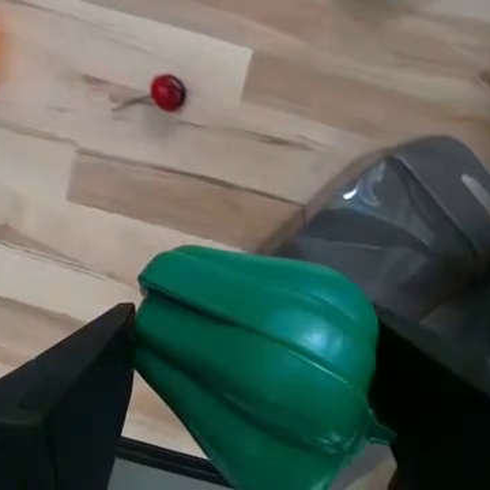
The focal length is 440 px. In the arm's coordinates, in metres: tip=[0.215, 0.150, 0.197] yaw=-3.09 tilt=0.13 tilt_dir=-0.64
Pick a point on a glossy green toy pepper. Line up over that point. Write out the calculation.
Glossy green toy pepper: pixel (257, 324)
Spot straight below the gripper: (252, 321)
Offset right in the image: about 0.001 m
Offset up in the image: about 0.011 m
Image right, in the arm's axes = (cos(yaw), sin(yaw)) = (cos(-3.09), sin(-3.09)) = (-0.999, -0.052)
Image up, in the arm's axes = (-sin(yaw), cos(yaw)) = (0.052, -0.999)
Move = offset right * image right + offset up * image up = 0.001 * (-0.999, -0.052) + 0.011 * (0.052, -0.999) = (0.000, -0.011) m
Target = tip + move = (0.215, 0.150) + (0.000, -0.011) = (0.215, 0.139) m
Length of the move = sqrt(0.000^2 + (-0.011)^2) = 0.011 m
Already lined up (within 0.02 m)? 0.011 < 0.02, so yes
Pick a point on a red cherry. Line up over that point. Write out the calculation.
Red cherry: pixel (166, 86)
Spot straight below the gripper: (252, 321)
Offset right in the image: about -0.059 m
Offset up in the image: about 0.069 m
Image right, in the arm's axes = (cos(yaw), sin(yaw)) = (cos(-3.09), sin(-3.09)) = (-0.999, -0.052)
Image up, in the arm's axes = (-sin(yaw), cos(yaw)) = (0.052, -0.999)
Move = offset right * image right + offset up * image up = -0.059 * (-0.999, -0.052) + 0.069 * (0.052, -0.999) = (0.063, -0.066) m
Target = tip + move = (0.215, 0.150) + (0.063, -0.066) = (0.278, 0.084) m
Length of the move = sqrt(0.063^2 + (-0.066)^2) = 0.091 m
Already lined up (within 0.02 m)? 0.091 >= 0.02, so no
